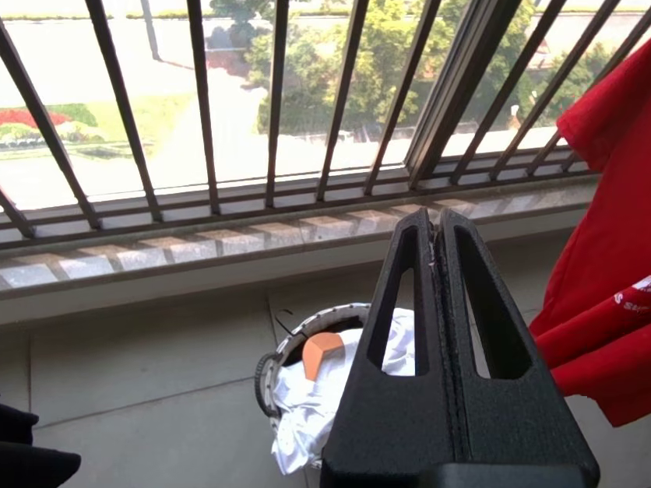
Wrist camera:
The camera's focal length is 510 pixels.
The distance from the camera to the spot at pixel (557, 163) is 1.44 m.
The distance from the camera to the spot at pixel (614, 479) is 1.38 m.
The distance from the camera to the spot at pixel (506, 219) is 1.42 m.
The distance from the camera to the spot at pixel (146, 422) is 1.27 m.
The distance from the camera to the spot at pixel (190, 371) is 1.34 m.
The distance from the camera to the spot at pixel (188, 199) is 1.18 m.
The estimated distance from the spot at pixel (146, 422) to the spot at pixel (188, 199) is 0.55 m.
